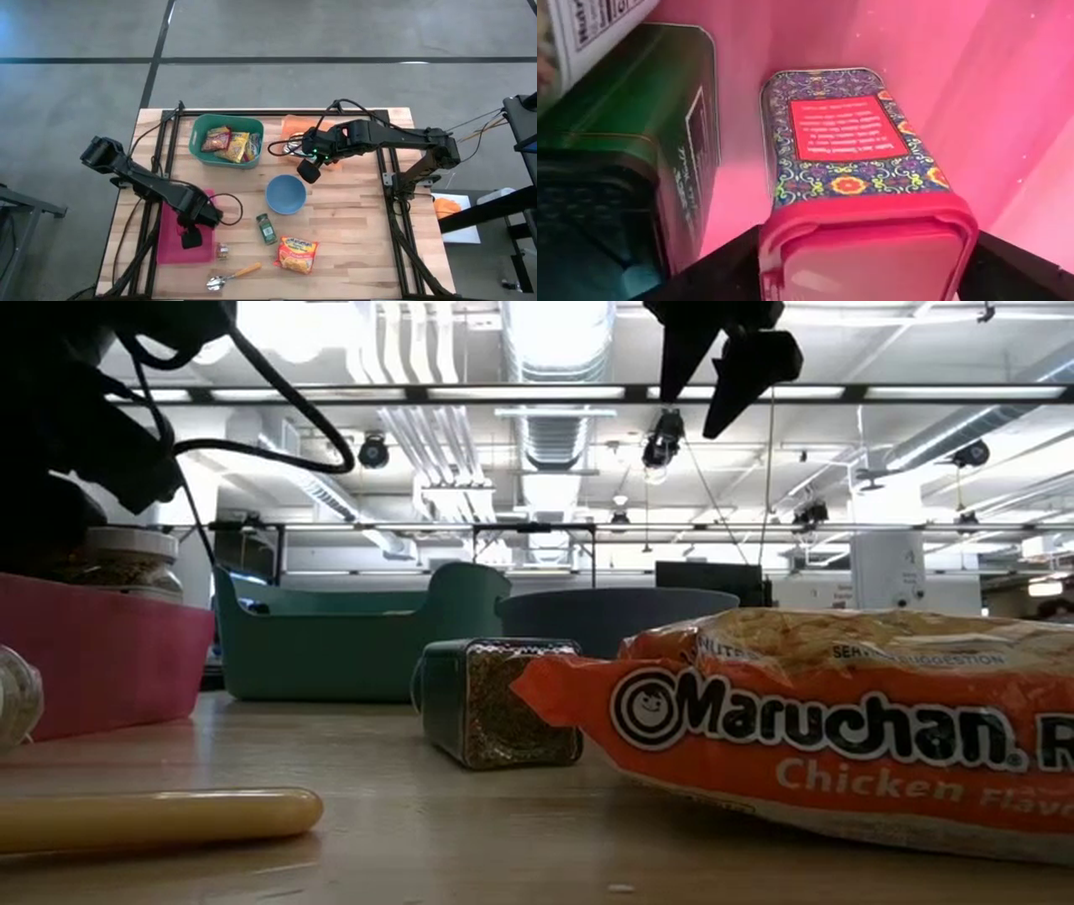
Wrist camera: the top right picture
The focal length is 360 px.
**fingertips to the dark green tin at pixel (612, 182) under 4 centimeters?
Options: No | Yes**
No

**how far do my fingers have to go to hit the spice tin at pixel (846, 148), each way
Options: 1 centimeter left, then 3 centimeters up, then 1 centimeter back | 1 centimeter left, then 3 centimeters down, then 1 centimeter back**
1 centimeter left, then 3 centimeters up, then 1 centimeter back

